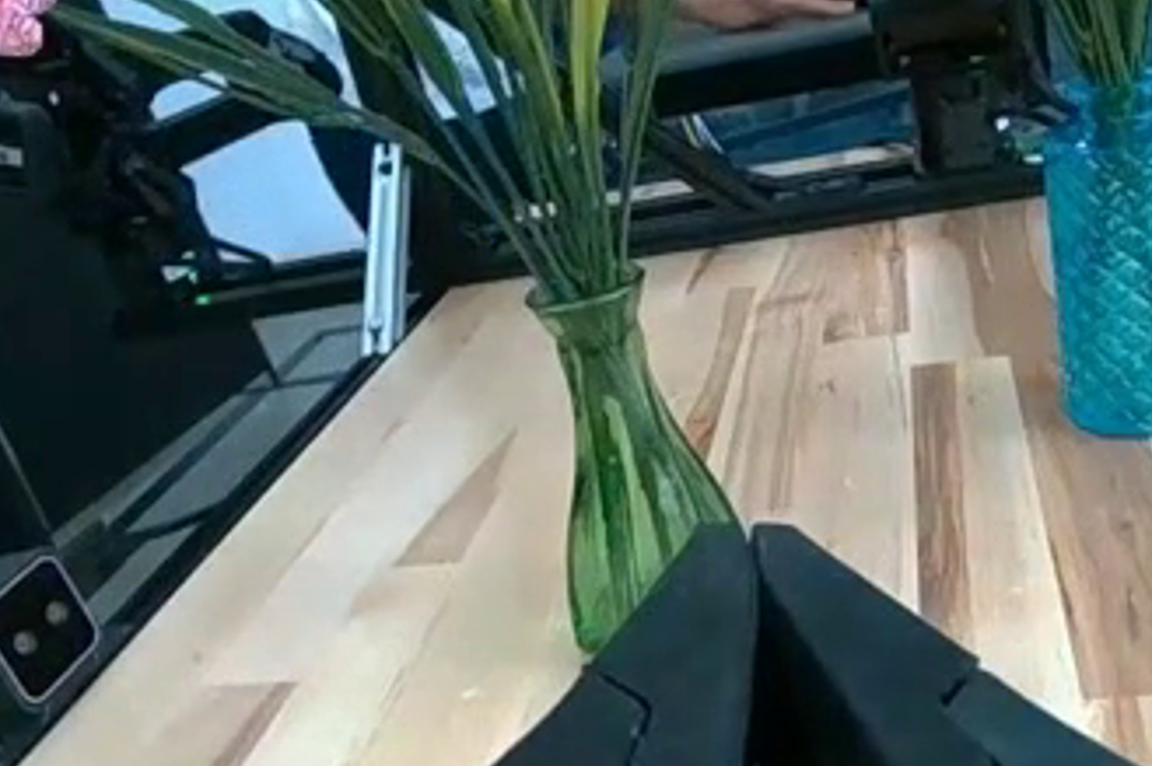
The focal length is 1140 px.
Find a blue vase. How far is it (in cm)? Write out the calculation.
Position in the image: (1125, 152)
Edges: (1121, 86), (1133, 436)
Size in pixels = √((1133 - 1121)² + (436 - 86)²) = 350 px
Actual size ≈ 13.2 cm
Distance = focal length × actual size / size in pixels = 1140 × 13.2 / 350 = 43.0 cm
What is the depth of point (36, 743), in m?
0.409
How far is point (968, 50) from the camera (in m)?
0.685
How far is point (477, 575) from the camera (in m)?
0.449
